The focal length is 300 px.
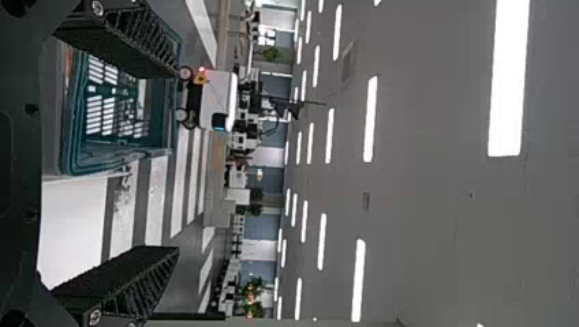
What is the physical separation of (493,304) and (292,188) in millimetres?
9630

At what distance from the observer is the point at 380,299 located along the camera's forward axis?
3606 millimetres

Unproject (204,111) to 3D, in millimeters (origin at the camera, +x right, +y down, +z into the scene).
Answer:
(-1045, -628, 3622)

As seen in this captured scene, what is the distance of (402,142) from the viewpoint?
11.225 feet

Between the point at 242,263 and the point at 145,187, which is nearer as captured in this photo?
the point at 145,187

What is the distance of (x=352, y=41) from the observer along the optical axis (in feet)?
18.449

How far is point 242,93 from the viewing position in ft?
28.604

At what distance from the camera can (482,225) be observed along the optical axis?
209.9cm

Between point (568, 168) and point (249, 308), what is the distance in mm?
9429

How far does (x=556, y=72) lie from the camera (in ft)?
5.416

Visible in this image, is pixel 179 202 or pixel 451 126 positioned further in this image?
pixel 179 202

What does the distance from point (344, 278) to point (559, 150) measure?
12.889 ft

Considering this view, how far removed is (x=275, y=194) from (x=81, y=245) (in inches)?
524.04

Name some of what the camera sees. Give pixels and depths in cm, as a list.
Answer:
- crate (73, 146): 23.0 cm

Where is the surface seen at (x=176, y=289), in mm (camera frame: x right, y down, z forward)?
(-1703, 1932, 4450)

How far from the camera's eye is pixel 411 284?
294.8cm

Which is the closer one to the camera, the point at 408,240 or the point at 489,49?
the point at 489,49

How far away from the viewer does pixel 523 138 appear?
5.977 feet
